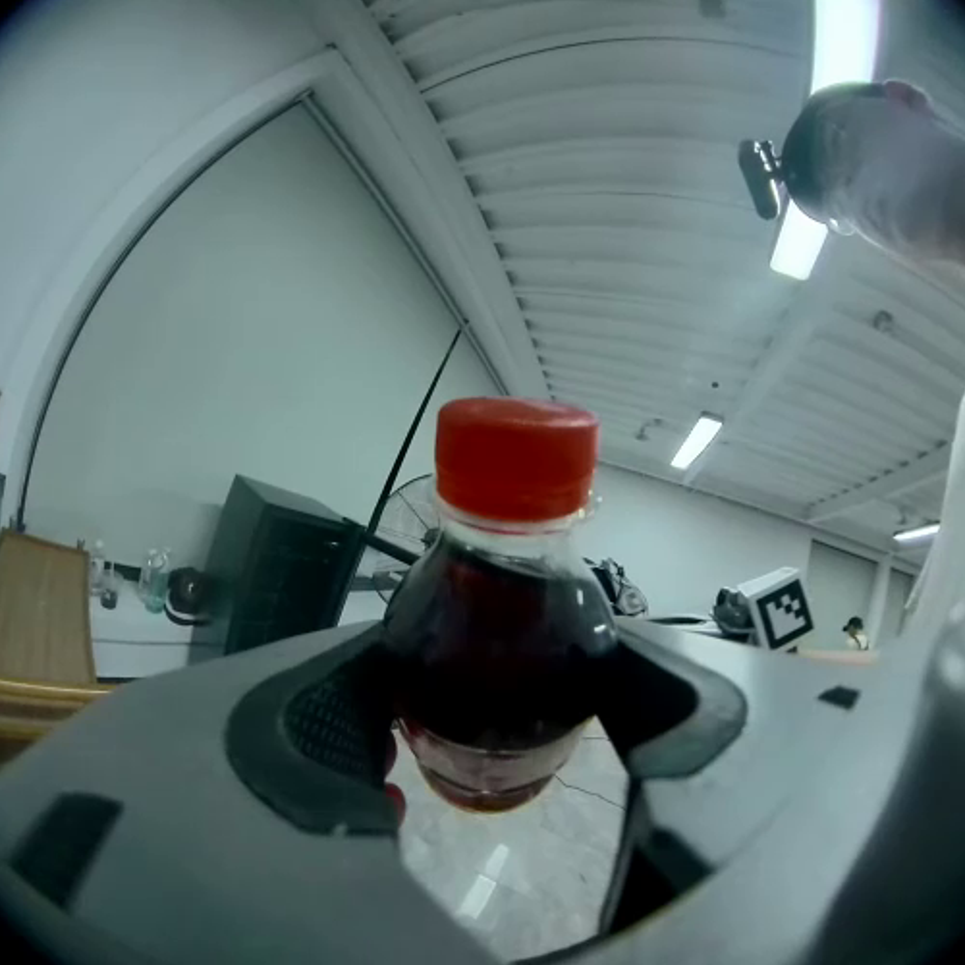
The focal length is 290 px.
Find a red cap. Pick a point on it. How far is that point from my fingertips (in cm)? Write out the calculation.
Where the fingertips would meet: at (507, 606), depth ≈ 11.0 cm
Red cap: at (516, 458), depth ≈ 6.7 cm
Forward = object depth - fingertip depth = 6.7 - 11.0 = -4.3 cm
Right of the fingertips ≈ -0.1 cm
Down from the fingertips ≈ -5.7 cm
Distance = √(forward² + right² + down²) = √((-4.3)² + (-0.1)² + (-5.7)²) = 7.1 cm
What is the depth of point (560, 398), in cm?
344.1
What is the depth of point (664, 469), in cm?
369.4
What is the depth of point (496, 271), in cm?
185.9
